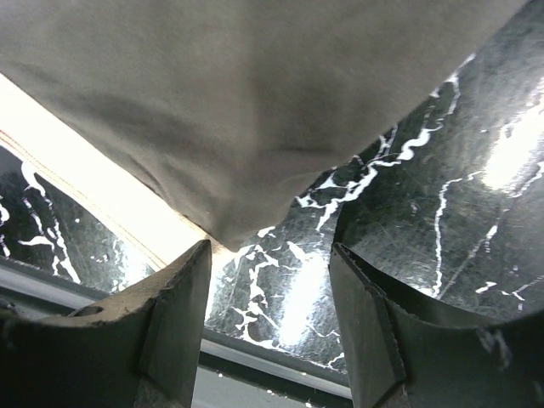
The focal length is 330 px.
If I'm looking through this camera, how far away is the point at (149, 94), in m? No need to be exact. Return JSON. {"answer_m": 0.12}
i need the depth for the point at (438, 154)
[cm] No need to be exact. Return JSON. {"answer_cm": 12}
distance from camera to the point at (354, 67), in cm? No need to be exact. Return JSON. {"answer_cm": 10}
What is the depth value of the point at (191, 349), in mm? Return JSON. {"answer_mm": 112}
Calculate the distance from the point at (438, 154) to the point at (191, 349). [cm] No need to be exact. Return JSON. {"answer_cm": 11}
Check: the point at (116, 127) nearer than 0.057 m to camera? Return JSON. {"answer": false}
